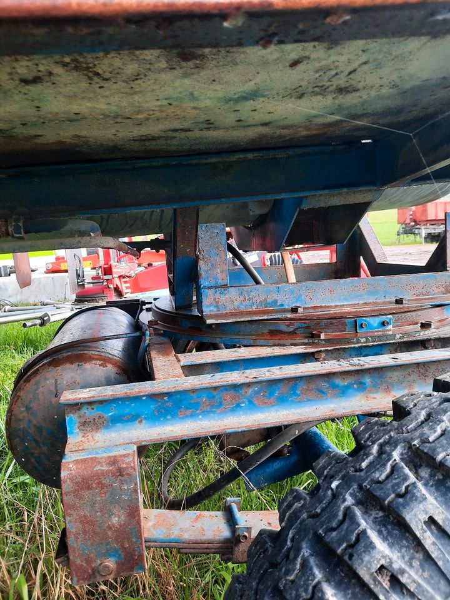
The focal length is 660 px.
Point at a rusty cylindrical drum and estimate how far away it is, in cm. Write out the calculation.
Location: (61, 375)
Endpoints: (16, 459), (119, 309)
Apparent size = √((119 − 16)² + (459 − 309)²) = 182 px
Actual size ≈ 44.1 cm
Distance = focal length × actual size / apparent size = 660 × 44.1 / 182 = 159.9 cm
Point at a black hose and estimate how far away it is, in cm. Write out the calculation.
Location: (228, 475)
Endpoints: (160, 495), (317, 422)
Apparent size = √((317 − 160)² + (495 − 422)²) = 173 px
Actual size ≈ 44.1 cm
Distance = focal length × actual size / apparent size = 660 × 44.1 / 173 = 168.2 cm
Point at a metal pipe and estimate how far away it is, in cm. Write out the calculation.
Location: (292, 460)
Endpoints: (246, 485), (327, 439)
Apparent size = √((327 − 246)² + (485 − 439)²) = 93 px
Actual size ≈ 23.9 cm
Distance = focal length × actual size / apparent size = 660 × 23.9 / 93 = 169.6 cm
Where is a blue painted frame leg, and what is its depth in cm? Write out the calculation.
Location: (102, 513)
Endpoints: (86, 432), (105, 578)
Apparent size = √((105 − 86)² + (578 − 432)²) = 147 px
Actual size ≈ 26.5 cm
Distance = focal length × actual size / apparent size = 660 × 26.5 / 147 = 119.0 cm
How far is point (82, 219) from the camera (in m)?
1.56
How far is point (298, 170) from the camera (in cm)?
157.5
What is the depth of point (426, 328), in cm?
157.0
